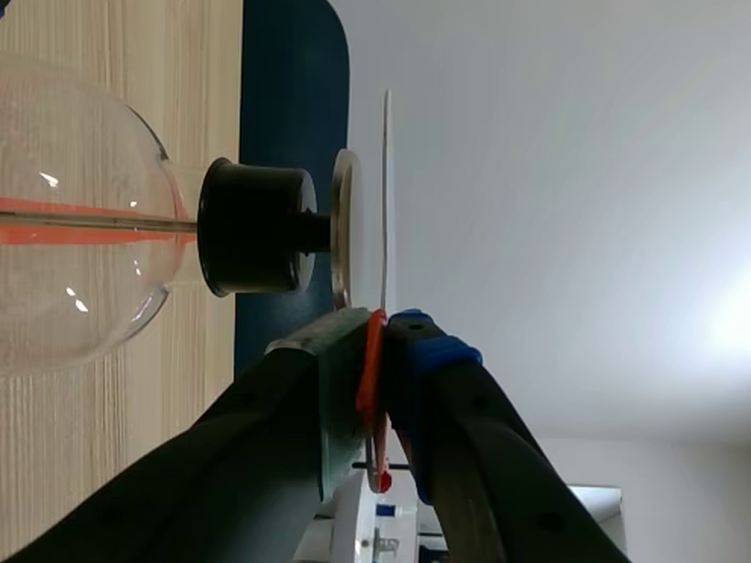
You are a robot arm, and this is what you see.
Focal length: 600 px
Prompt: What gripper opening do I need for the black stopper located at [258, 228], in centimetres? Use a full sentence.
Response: The black stopper located at [258, 228] is roughly 3 cm across.

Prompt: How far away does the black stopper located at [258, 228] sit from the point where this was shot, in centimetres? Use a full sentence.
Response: Measured from the camera, the black stopper located at [258, 228] is 16 cm away.

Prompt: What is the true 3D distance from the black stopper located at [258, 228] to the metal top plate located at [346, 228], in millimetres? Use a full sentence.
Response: The 3D distance between the black stopper located at [258, 228] and the metal top plate located at [346, 228] comes to 24 mm.

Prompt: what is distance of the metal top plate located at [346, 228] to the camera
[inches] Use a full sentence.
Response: In this image, the depth of the metal top plate located at [346, 228] is roughly 6 in.

